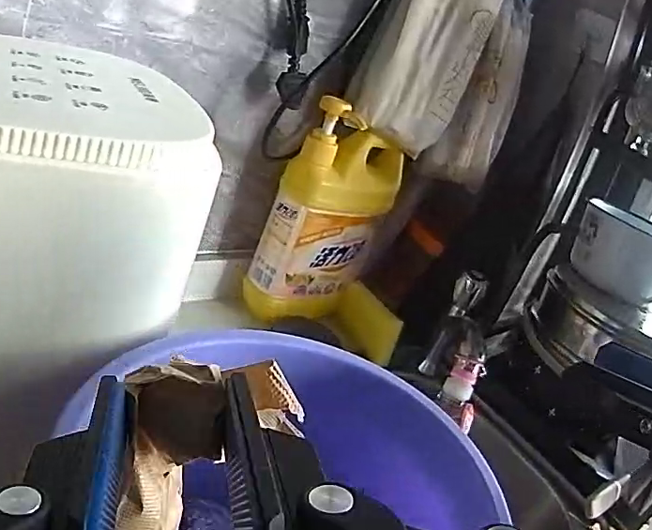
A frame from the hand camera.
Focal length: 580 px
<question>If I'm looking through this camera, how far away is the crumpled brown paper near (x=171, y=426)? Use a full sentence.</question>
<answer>The crumpled brown paper near (x=171, y=426) sits 0.117 metres from the camera.</answer>
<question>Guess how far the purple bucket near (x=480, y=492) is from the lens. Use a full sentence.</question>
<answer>The distance between the lens and the purple bucket near (x=480, y=492) is 0.245 metres.</answer>
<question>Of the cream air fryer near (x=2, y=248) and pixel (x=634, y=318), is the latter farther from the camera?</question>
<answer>Yes.</answer>
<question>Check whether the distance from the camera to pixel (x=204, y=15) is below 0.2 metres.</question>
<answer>No.</answer>
